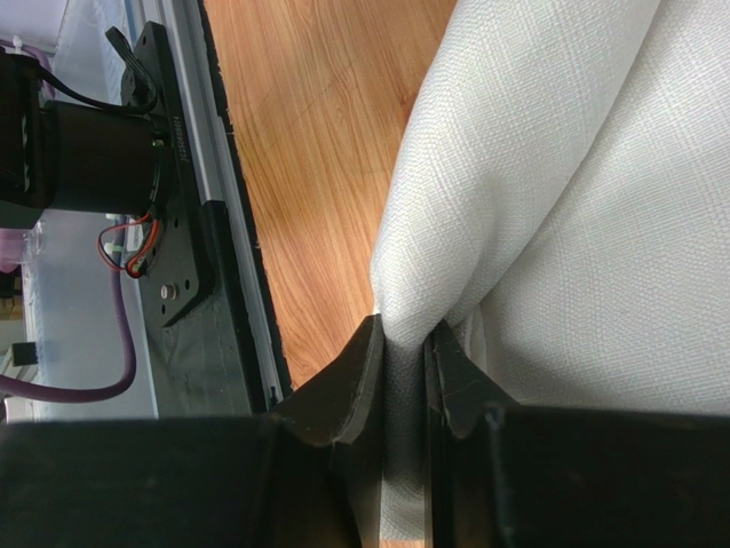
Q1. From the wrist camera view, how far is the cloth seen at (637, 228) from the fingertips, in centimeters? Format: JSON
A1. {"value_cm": 7.1}

